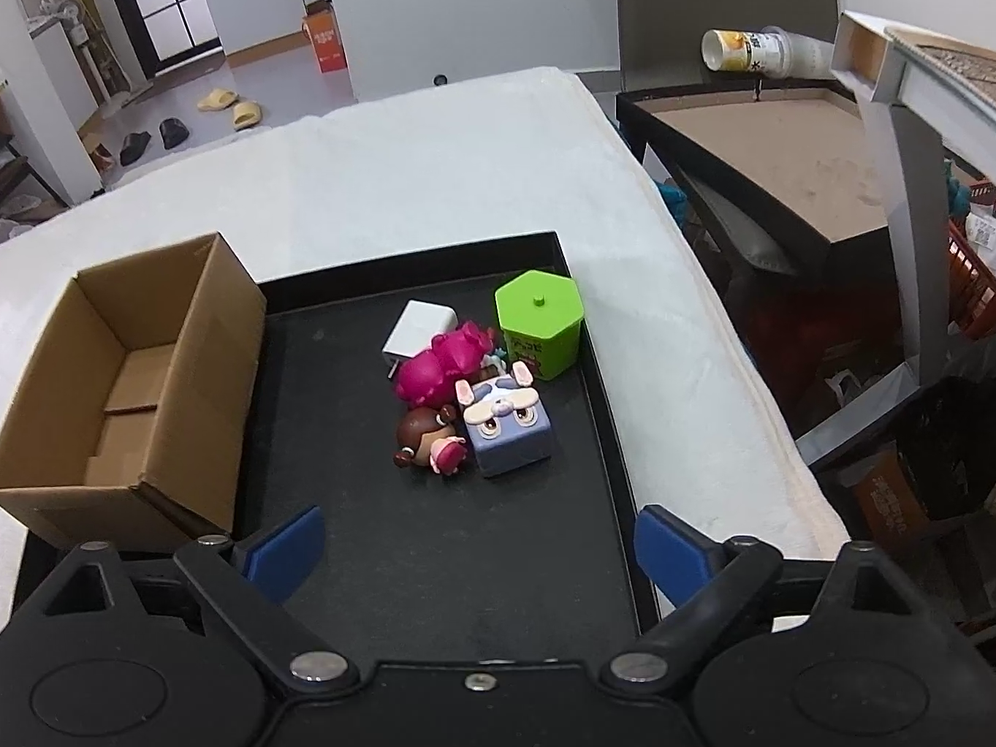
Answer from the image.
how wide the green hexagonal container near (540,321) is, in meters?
Around 0.049 m, I'd say.
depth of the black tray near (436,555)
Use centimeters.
28.7 cm.
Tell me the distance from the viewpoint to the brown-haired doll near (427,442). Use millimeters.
Depth: 303 mm.
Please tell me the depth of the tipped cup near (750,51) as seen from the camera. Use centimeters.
57.7 cm.
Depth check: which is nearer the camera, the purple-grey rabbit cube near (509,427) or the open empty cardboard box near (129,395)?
The nearer one is the purple-grey rabbit cube.
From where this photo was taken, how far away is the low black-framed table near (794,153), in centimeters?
I'd estimate 51.7 cm.
